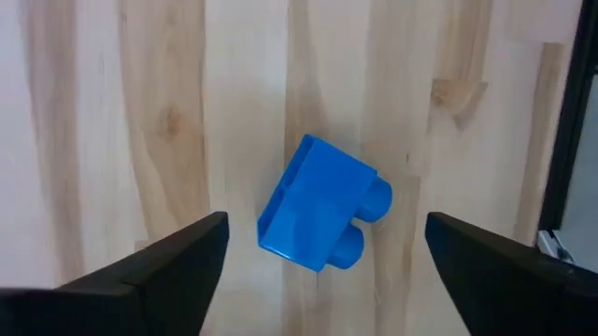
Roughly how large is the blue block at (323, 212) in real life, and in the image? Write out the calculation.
Real size ≈ 6.0 cm
Endpoints: (296, 263), (353, 159)
Size in pixels = √((353 − 296)² + (263 − 159)²) = 119 px
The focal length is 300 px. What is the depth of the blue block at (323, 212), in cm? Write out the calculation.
Depth = focal length × real size ÷ size in pixels = 300 × 6.0 ÷ 119 = 15.1 cm
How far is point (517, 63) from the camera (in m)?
0.190
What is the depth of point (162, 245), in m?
0.077
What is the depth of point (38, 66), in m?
0.150
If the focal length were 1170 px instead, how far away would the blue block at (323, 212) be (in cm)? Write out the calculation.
Depth = focal length × real size ÷ size in pixels = 1170 × 6.0 ÷ 119 = 59.0 cm
